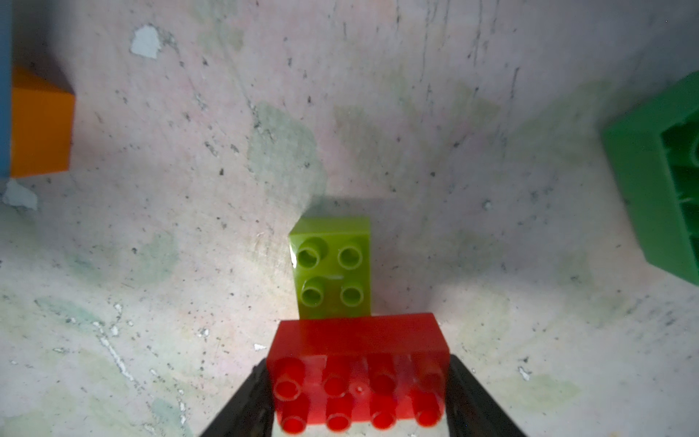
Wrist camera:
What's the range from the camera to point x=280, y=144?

10.3 centimetres

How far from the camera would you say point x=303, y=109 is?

9.9 centimetres

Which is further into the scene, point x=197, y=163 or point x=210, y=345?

point x=210, y=345

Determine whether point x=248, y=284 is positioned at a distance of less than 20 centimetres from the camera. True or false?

true

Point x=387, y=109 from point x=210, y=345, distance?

14.9 centimetres

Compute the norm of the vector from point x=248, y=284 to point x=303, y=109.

8.3 centimetres

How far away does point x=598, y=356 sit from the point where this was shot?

13.2 centimetres

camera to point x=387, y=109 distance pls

9.7 centimetres

